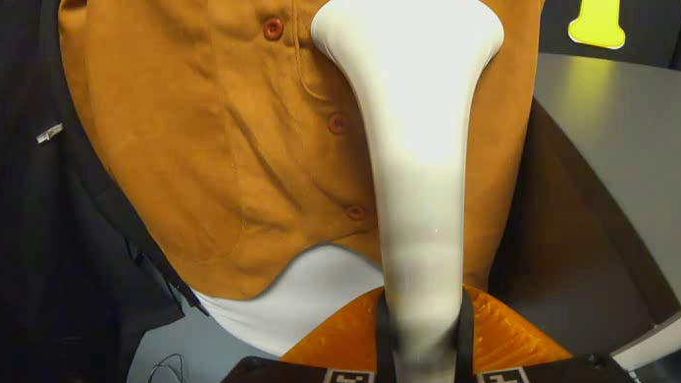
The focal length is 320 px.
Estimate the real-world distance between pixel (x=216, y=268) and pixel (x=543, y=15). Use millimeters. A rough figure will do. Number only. 715
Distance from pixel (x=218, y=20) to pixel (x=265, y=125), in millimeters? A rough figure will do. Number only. 90
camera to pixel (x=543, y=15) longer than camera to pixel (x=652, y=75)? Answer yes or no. Yes.
